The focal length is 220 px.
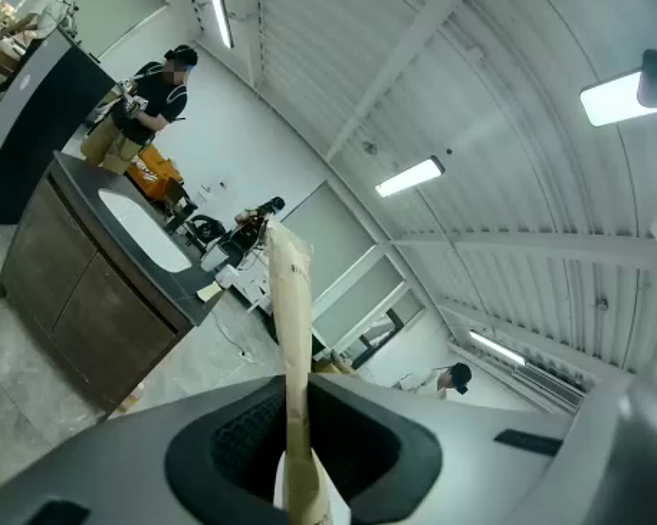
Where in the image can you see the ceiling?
[475,81]

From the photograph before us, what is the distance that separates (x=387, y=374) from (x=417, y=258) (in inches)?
102.75

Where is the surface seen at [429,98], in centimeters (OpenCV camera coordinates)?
(91.6, -140.5, 160.2)

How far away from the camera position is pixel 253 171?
11.358 ft

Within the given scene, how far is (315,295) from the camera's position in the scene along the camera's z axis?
4.050m

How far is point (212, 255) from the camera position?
34.96 inches

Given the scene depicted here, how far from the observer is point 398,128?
7.094ft

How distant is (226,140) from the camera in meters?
3.242

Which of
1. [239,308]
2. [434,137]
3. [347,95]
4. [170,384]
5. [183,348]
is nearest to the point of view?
[170,384]

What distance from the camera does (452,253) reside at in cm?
312.6

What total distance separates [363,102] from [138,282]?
2.470m

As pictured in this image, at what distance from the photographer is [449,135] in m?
1.763

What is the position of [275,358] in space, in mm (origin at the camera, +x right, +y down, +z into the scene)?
(-693, 1314, 2716)

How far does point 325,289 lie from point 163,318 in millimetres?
3623

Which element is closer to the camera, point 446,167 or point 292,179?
point 446,167

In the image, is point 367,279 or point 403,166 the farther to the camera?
point 367,279

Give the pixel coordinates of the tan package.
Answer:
(296, 383)

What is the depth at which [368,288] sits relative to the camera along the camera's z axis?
4350 millimetres

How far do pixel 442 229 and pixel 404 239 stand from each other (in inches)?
45.73
